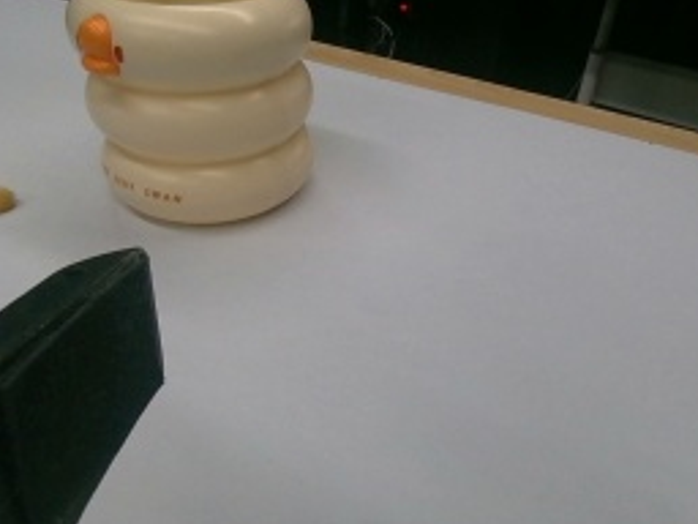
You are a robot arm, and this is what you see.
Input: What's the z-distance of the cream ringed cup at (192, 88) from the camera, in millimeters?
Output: About 239 mm
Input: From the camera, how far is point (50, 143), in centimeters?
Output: About 35.2 cm
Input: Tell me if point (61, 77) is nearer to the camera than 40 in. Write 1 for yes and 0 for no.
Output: 1
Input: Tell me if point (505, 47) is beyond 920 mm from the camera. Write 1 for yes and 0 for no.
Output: 1
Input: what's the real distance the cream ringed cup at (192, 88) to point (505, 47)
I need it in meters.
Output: About 1.589 m
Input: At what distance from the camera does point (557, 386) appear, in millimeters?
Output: About 210 mm
